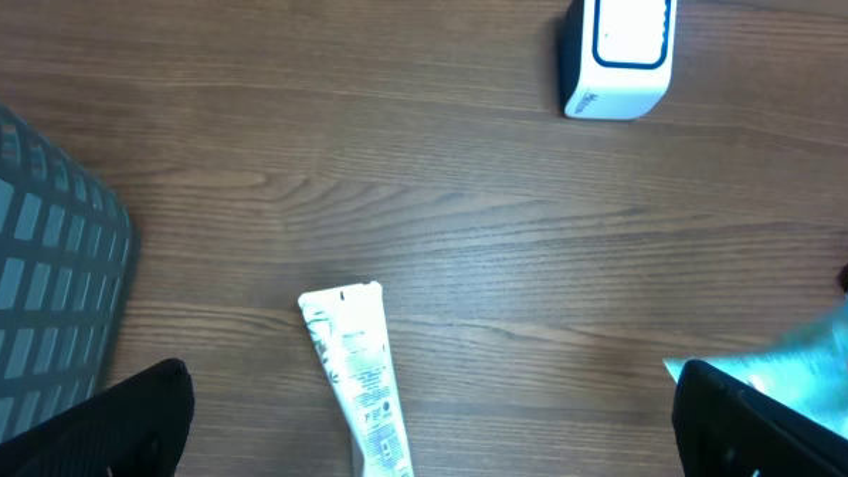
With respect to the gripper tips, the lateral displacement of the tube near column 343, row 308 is 69 mm left.
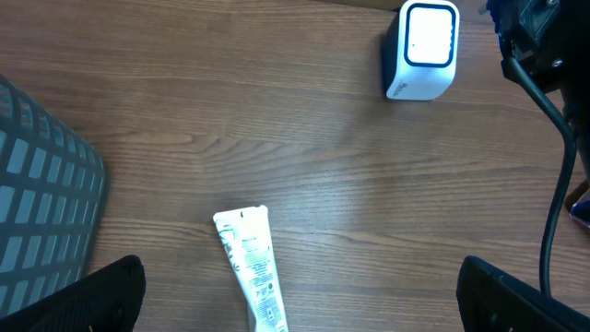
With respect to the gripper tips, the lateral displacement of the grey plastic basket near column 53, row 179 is 219 mm left.
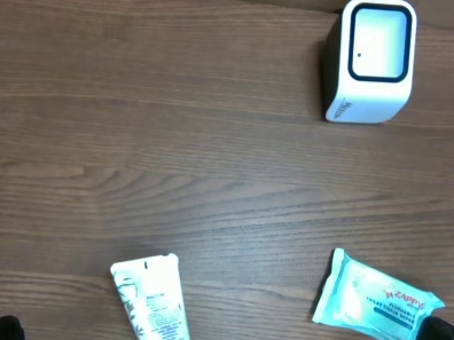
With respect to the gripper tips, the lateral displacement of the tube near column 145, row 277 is 71 mm left.
